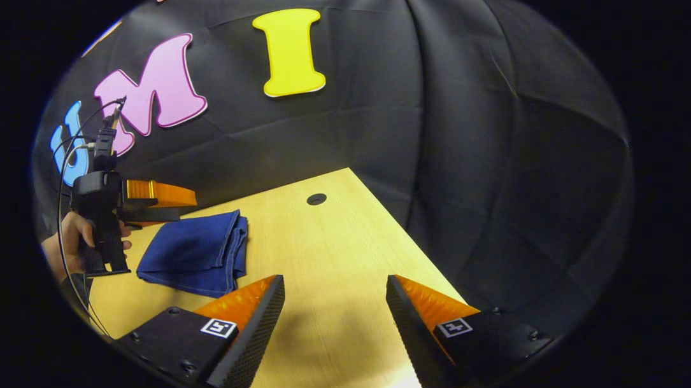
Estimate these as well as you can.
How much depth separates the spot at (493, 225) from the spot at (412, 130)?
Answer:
Roughly 11.7 cm
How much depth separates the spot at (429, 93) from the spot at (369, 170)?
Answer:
Roughly 17.9 cm
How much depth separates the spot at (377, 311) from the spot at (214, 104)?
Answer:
Roughly 14.2 cm
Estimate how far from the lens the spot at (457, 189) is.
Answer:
Roughly 56.2 cm
